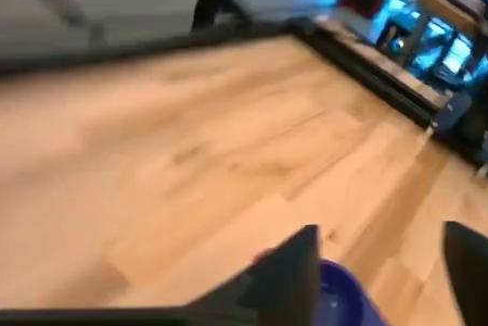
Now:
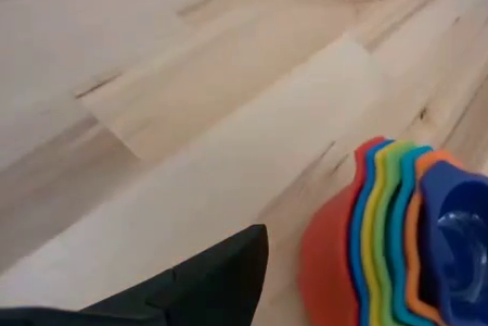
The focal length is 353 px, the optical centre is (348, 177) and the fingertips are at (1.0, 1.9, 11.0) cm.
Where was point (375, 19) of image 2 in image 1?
[294, 179]
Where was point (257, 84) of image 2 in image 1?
[208, 232]
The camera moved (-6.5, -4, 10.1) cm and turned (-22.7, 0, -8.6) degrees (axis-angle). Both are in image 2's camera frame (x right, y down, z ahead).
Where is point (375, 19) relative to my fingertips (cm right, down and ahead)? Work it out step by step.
Same point in image 1: (294, 179)
Lens distortion: small
Corrected for the turn = (294, 179) rotated by (22.7, 0, 8.6) degrees = (301, 23)
Disparity in x = 301 - 375 = -74 px
Pixels from centre = 301 - 348 = -47 px
Depth = (focal length · move right - pixels from centre · move ahead) / disparity = (353 · (-6.5) - (-47) · 10.1) / (-74) = (-2294.5 - (-474.7)) / (-74) = -1819.8 / (-74) = 24.6 cm
Right of the camera = (x - centre x) · depth / focal length = (375 - 348) · 24.6 / 353 = 1.9 cm
Down from the camera = (y - centre y) · depth / focal length = (19 - 177) · 24.6 / 353 = -11.0 cm
From the fingertips = (right, down, depth) - fingertips = (1.9, -11.0, 24.6) - (1.0, 1.9, 11.0) = (0.9, -12.9, 13.6) cm
Is that point where the fingertips would close? no
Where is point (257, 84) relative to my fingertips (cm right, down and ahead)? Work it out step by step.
Same point in image 1: (208, 232)
Lens distortion: small
Corrected for the turn = (208, 232) rotated by (22.7, 0, 8.6) degrees = (208, 68)
Disparity in x = 208 - 257 = -49 px
Pixels from centre = 208 - 348 = -140 px
Depth = (focal length · move right - pixels from centre · move ahead) / disparity = (353 · (-6.5) - (-140) · 10.1) / (-49) = (-2294.5 - (-1414)) / (-49) = -880.5 / (-49) = 18.0 cm
Right of the camera = (x - centre x) · depth / focal length = (257 - 348) · 18.0 / 353 = -4.6 cm
Down from the camera = (y - centre y) · depth / focal length = (84 - 177) · 18.0 / 353 = -4.7 cm
From the fingertips = (right, down, depth) - fingertips = (-4.6, -4.7, 18.0) - (1.0, 1.9, 11.0) = (-5.6, -6.6, 7.0) cm
Is that point where the fingertips would close? no
